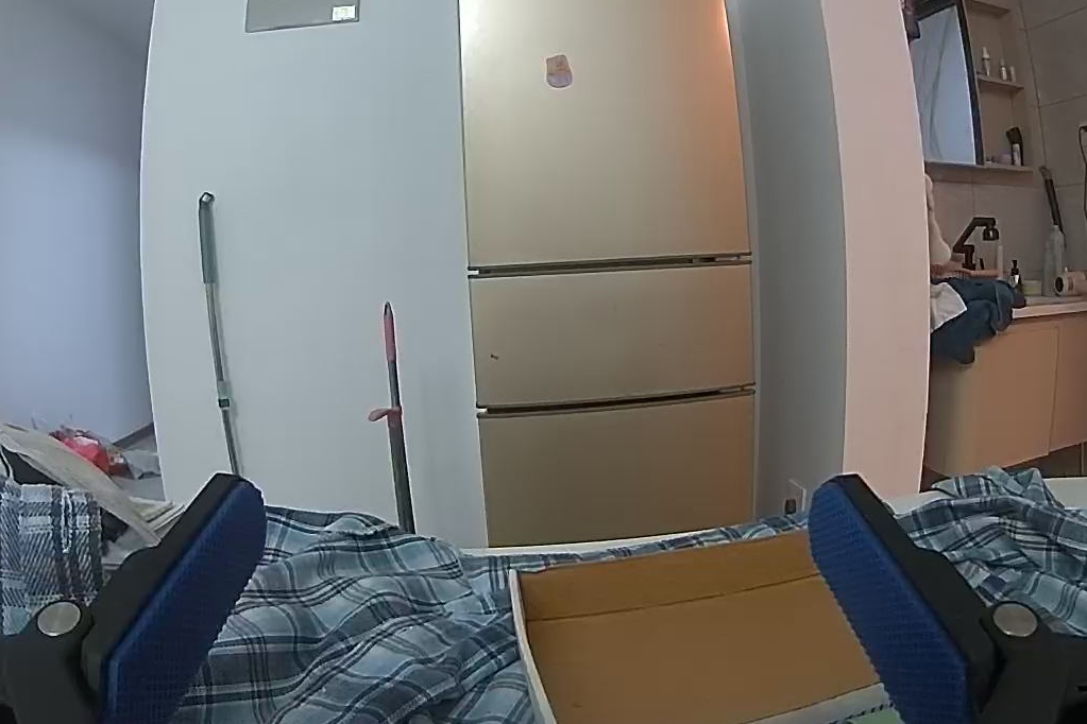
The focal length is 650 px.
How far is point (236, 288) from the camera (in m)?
1.592
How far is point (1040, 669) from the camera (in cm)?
5.1
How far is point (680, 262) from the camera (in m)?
1.164
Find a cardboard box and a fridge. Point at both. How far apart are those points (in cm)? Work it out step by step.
Cardboard box: at (666, 661), depth ≈ 32.7 cm
Fridge: at (601, 116), depth ≈ 114.7 cm
Offset across the image ≈ 52.6 cm
Depth offset = 114.7 − 32.7 = 82.0 cm
Total distance = √(offset across the image² + depth offset²) = √(52.6² + 82.0²) = 97.4 cm
